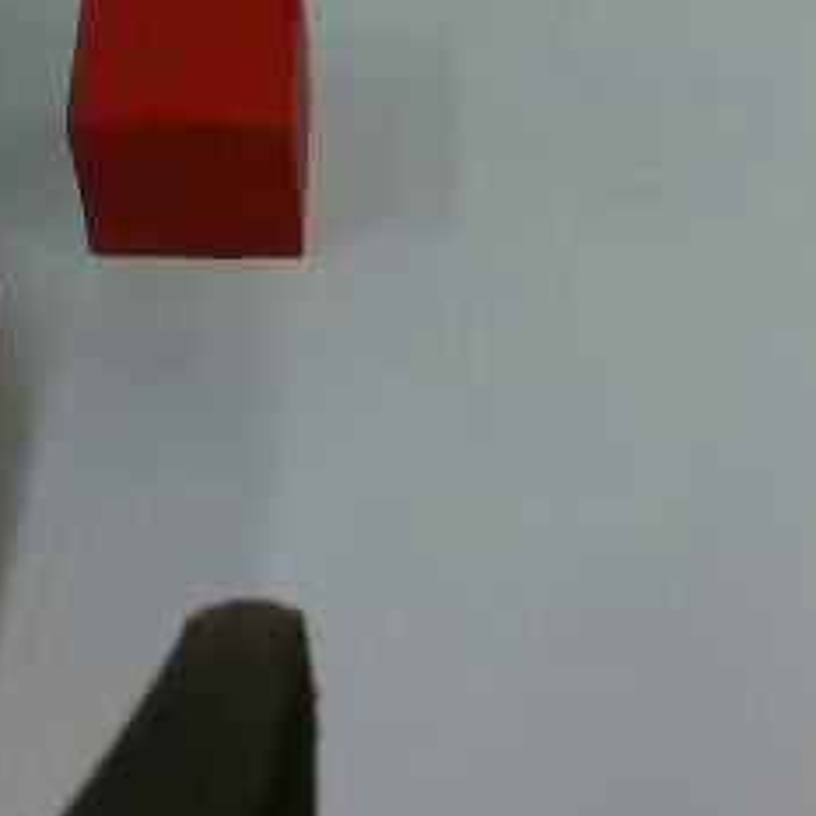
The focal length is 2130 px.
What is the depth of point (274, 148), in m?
0.452
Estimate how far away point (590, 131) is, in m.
0.506
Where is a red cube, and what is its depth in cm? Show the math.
Position in the image: (187, 96)
Edges: (68, 106), (306, 106)
Size in pixels = 306 - 68 = 238 px
True size ≈ 5.0 cm
Depth = focal length × true size / size in pixels = 2130 × 5.0 / 238 = 44.7 cm
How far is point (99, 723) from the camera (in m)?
0.410
